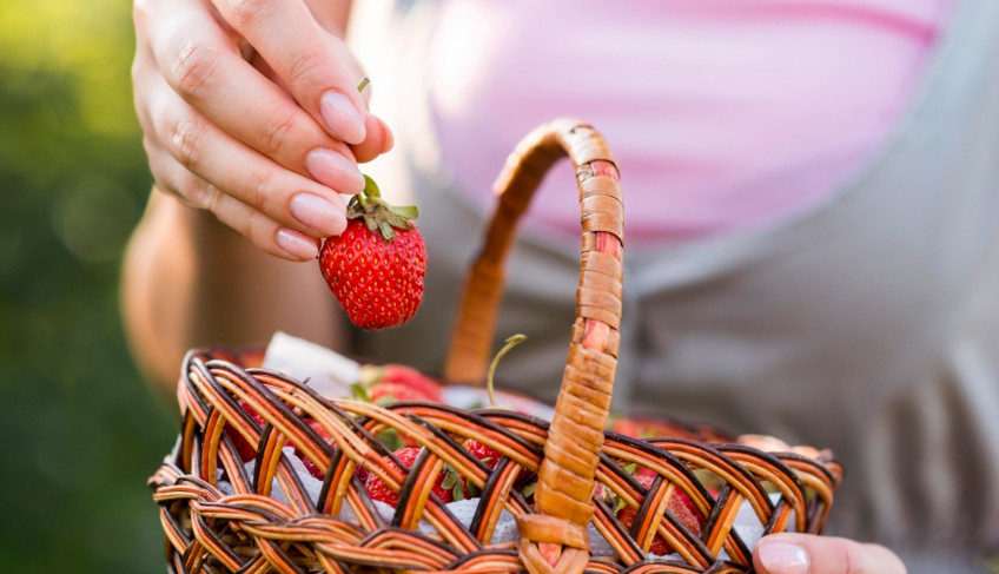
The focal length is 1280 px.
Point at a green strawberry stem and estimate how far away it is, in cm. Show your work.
Location: (496, 362)
Endpoints: (489, 404), (518, 332)
Apparent size = sqrt((518 - 489)^2 + (404 - 332)^2) = 78 px
True size: about 2.1 cm
Depth = focal length * true size / apparent size = 1280 * 2.1 / 78 = 34.5 cm
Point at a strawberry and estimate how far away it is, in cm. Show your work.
Location: (376, 262)
Endpoints: (370, 178), (378, 328)
Apparent size = sqrt((378 - 370)^2 + (328 - 178)^2) = 150 px
True size: about 4.2 cm
Depth = focal length * true size / apparent size = 1280 * 4.2 / 150 = 35.8 cm
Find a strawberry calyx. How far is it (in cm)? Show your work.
Location: (381, 212)
Endpoints: (351, 198), (415, 228)
Apparent size = sqrt((415 - 351)^2 + (228 - 198)^2) = 71 px
True size: about 2.0 cm
Depth = focal length * true size / apparent size = 1280 * 2.0 / 71 = 36.1 cm
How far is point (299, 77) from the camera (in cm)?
34.3
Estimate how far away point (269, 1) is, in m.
0.341
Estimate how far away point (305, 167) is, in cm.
35.0
